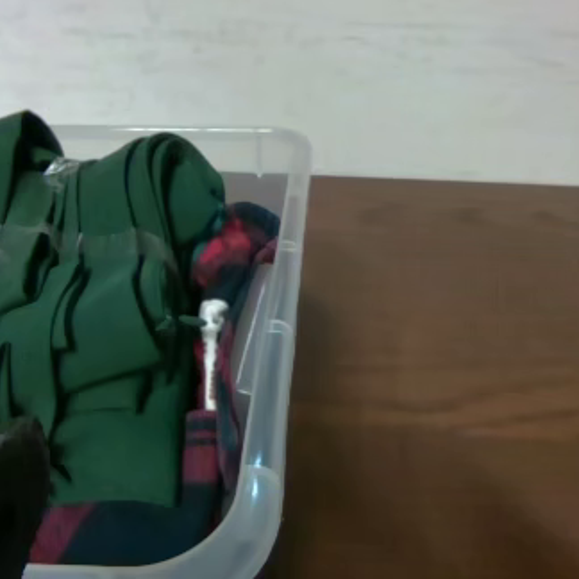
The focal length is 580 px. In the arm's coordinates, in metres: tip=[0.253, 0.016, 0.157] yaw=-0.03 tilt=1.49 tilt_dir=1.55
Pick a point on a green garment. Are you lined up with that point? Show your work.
Green garment: at (16, 260)
Spot straight below the gripper: below the picture
Gap right in the picture ≈ -0.113 m
Gap up in the picture ≈ 0.111 m
Picture right, in the arm's axes = (cos(yaw), sin(yaw)) = (cos(-0.03), sin(-0.03)) = (1.000, -0.030)
Picture up, in the arm's axes = (-sin(yaw), cos(yaw)) = (0.030, 1.000)
Move = gap right × picture right + gap up × picture up = -0.113 × (1.000, -0.030) + 0.111 × (0.030, 1.000) = (-0.110, 0.114) m
Goal = tip + move = (0.253, 0.016) + (-0.110, 0.114) = (0.143, 0.130) m
Distance to move = √((-0.110)² + 0.114²) = 0.158 m
Lined up (within 0.02 m)? 0.158 ≥ 0.02, so no
